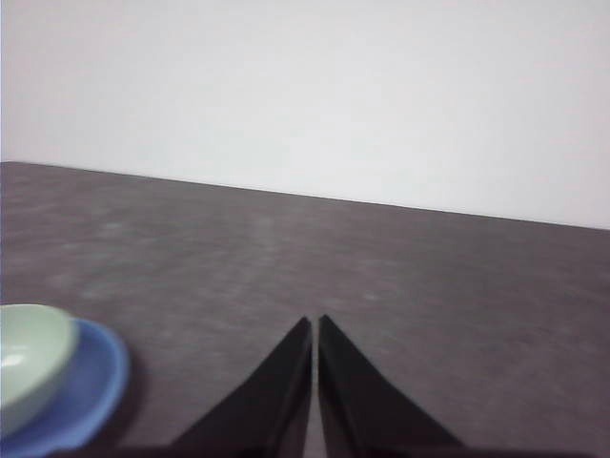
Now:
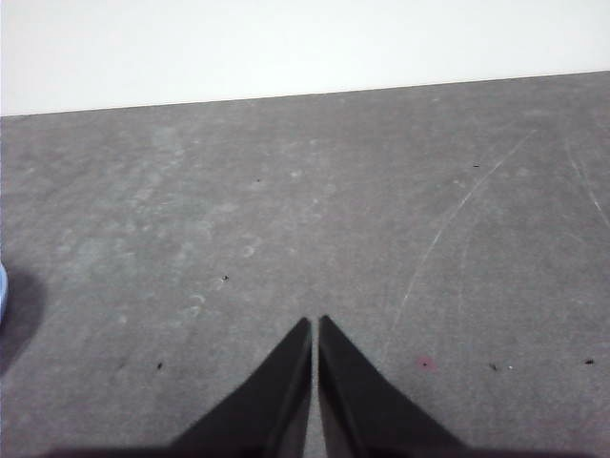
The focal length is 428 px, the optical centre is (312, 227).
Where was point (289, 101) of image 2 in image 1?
[375, 210]
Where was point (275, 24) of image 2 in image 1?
[377, 144]
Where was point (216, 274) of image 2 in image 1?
hidden
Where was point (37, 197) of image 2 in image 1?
[151, 273]
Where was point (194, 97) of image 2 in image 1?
[292, 190]
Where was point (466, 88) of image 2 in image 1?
[550, 231]
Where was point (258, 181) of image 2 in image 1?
[339, 299]
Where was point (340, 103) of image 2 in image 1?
[423, 223]
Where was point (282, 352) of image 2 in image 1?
on the gripper
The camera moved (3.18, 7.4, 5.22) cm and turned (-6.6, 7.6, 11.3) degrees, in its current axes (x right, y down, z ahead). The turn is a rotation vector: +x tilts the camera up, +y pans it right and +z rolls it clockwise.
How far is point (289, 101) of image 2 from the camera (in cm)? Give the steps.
In image 1: (375, 210)
Lens distortion: small
Corrected for the turn = (375, 210) rotated by (6.6, -7.6, -11.3) degrees = (309, 154)
Disparity in y = 154 - 101 = 53 px
Pixels from centre = 154 - 227 = -73 px
Depth = (focal length * move down - pixels from centre * move ahead) / disparity = (428 * 7.4 - (-73) * 5.22) / 53 = (3167.2 - (-381.06)) / 53 = 3548.26 / 53 = 66.9 cm
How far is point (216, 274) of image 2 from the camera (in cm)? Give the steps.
In image 1: hidden, so can't triangulate
Estimated depth ≈ 33.1 cm
